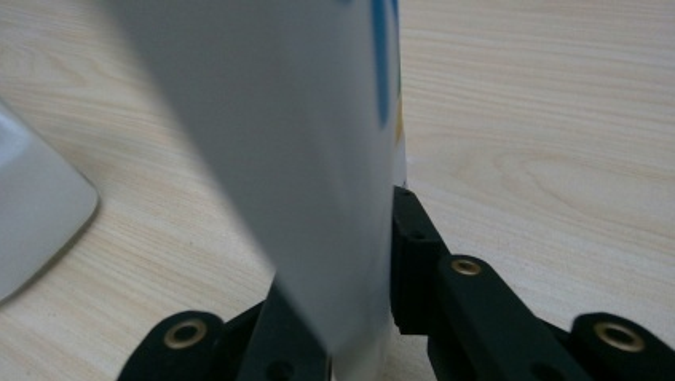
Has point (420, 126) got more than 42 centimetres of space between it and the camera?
No

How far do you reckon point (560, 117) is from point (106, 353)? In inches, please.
Roughly 9.2 inches in a straight line.

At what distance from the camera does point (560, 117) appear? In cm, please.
The depth is 18.2 centimetres.

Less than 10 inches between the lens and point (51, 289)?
Yes

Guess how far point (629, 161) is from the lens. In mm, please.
That's 161 millimetres.

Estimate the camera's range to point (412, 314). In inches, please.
The depth is 3.1 inches.

